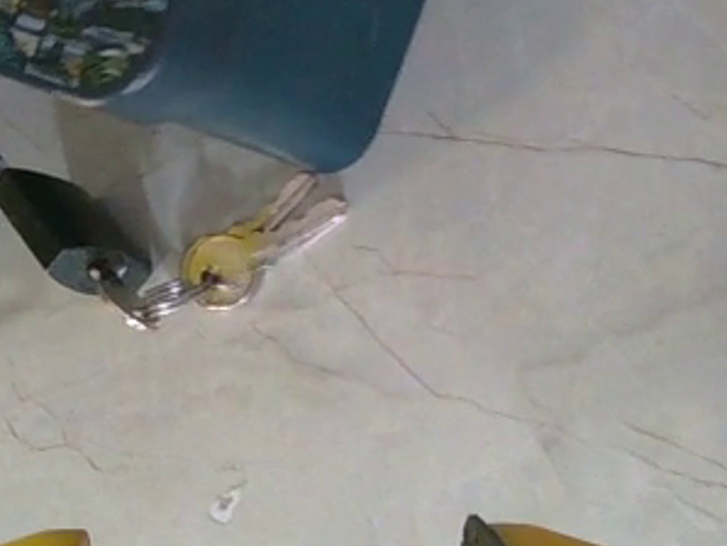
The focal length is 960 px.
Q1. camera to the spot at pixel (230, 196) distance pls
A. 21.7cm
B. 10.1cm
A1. A.

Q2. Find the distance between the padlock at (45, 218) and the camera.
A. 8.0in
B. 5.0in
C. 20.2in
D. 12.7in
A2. A.

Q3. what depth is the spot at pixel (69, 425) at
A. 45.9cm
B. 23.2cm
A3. B.

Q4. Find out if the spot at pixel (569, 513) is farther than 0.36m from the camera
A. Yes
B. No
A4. B.

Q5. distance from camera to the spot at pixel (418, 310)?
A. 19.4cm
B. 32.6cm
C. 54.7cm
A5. A.

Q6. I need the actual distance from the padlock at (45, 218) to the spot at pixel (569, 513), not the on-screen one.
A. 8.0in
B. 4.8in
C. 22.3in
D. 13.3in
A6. B.

